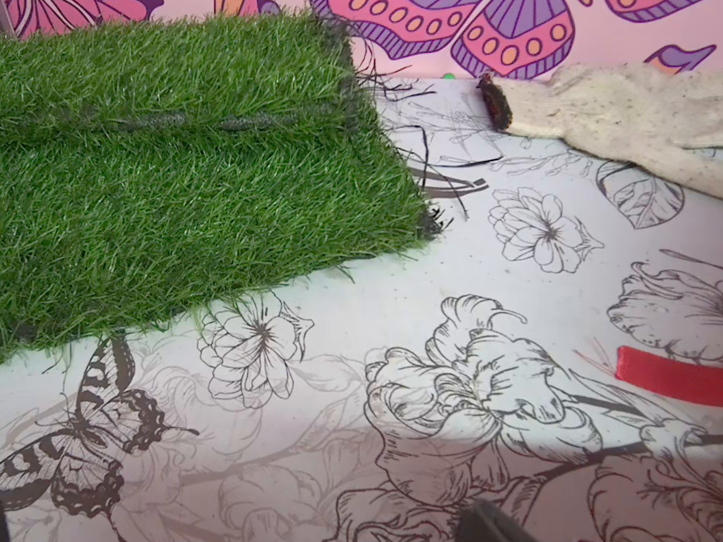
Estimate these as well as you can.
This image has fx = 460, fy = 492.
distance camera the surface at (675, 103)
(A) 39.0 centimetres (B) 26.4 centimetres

(A) 39.0 centimetres

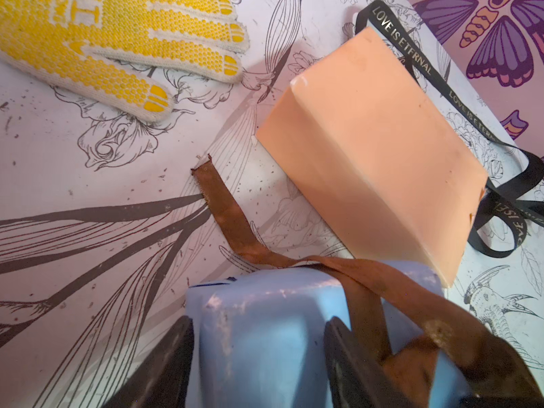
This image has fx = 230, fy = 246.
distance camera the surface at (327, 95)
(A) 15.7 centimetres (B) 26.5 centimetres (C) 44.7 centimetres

(A) 15.7 centimetres

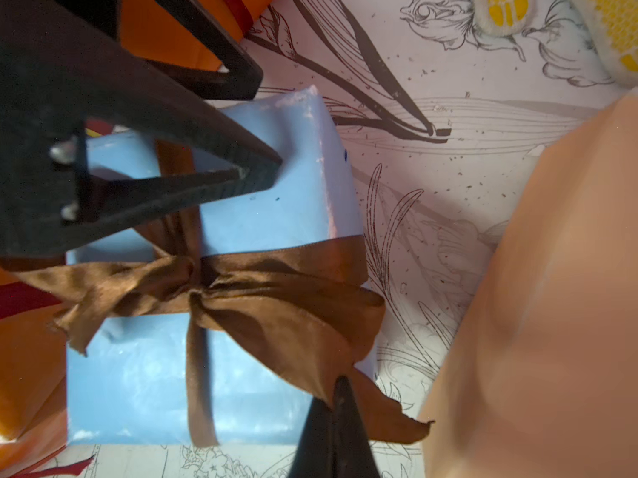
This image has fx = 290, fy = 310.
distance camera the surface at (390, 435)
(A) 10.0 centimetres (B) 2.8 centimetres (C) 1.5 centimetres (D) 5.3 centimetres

(A) 10.0 centimetres

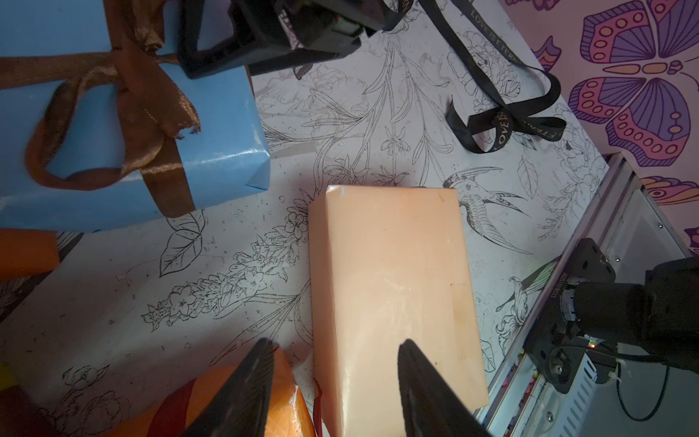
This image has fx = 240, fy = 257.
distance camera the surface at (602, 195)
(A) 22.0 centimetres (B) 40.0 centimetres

(B) 40.0 centimetres

